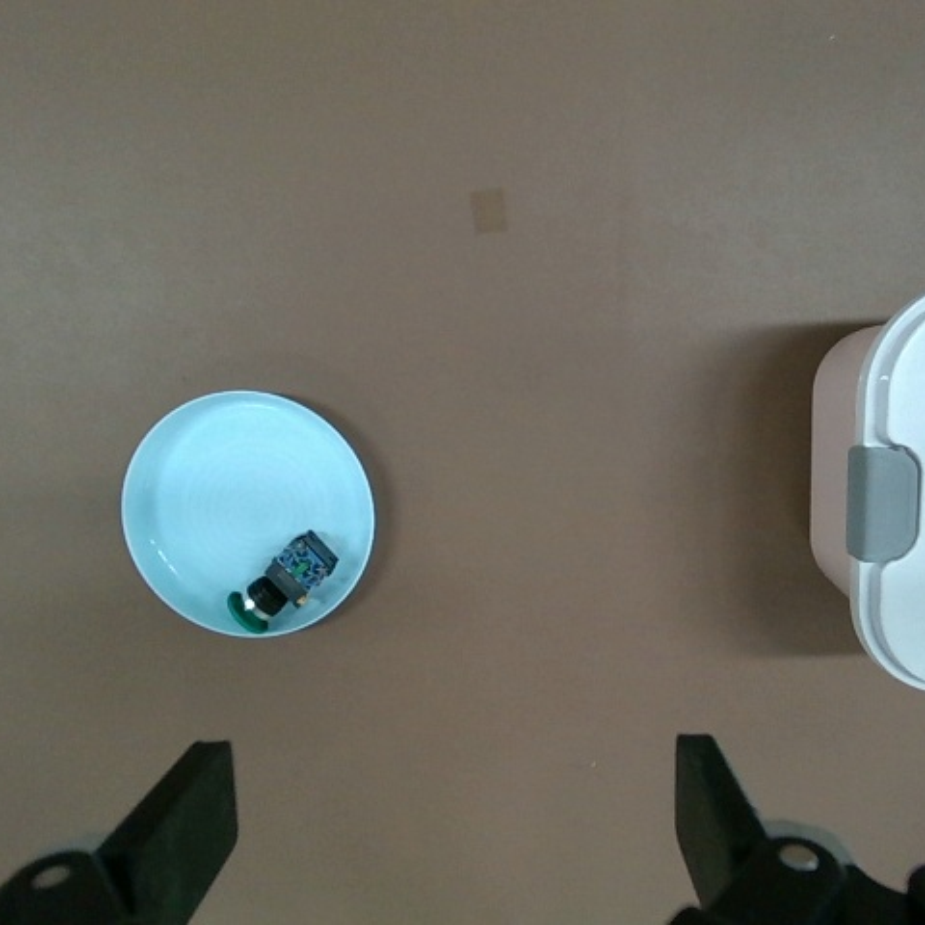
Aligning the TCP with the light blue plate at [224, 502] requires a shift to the left.
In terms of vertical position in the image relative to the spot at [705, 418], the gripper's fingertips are further down.
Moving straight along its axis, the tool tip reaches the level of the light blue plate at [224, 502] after 0.396m.
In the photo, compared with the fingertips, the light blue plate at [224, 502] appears higher.
